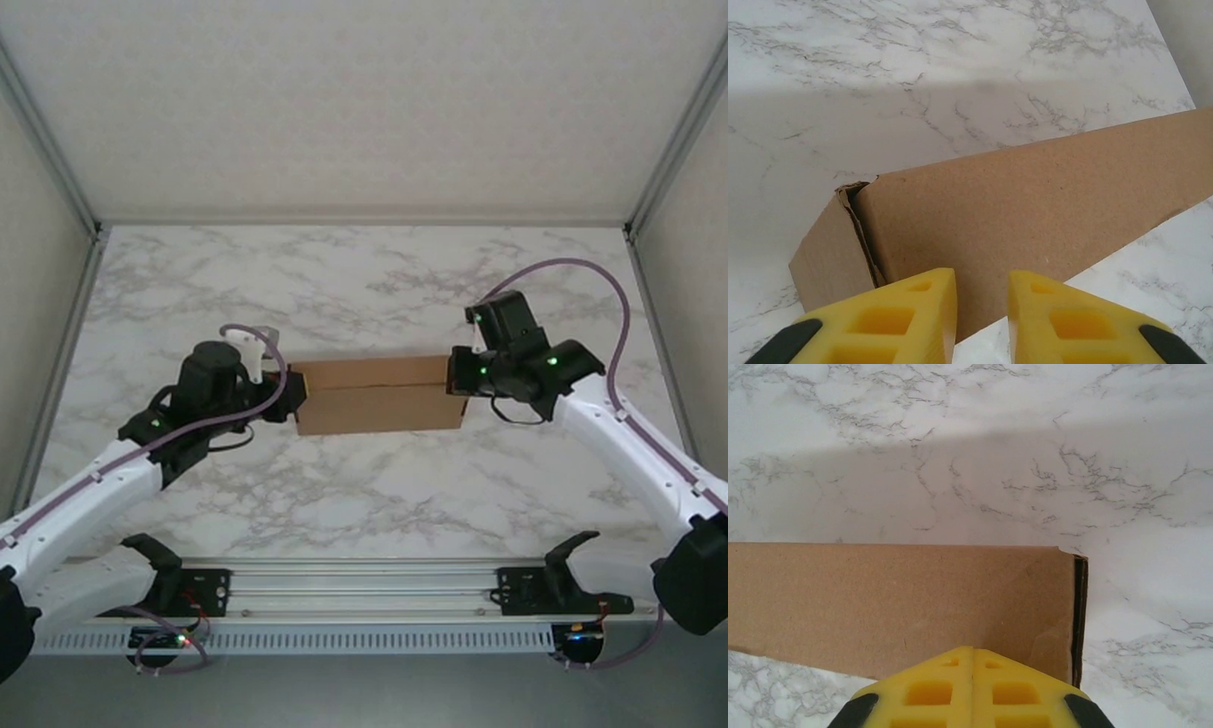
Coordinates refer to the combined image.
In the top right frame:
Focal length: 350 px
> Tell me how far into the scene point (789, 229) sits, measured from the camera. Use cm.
23 cm
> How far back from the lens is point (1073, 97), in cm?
43 cm
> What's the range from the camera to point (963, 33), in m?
0.37 m
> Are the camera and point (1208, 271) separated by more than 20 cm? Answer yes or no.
yes
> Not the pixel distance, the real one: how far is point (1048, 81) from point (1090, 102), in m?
0.07 m
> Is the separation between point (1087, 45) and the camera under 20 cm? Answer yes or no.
no
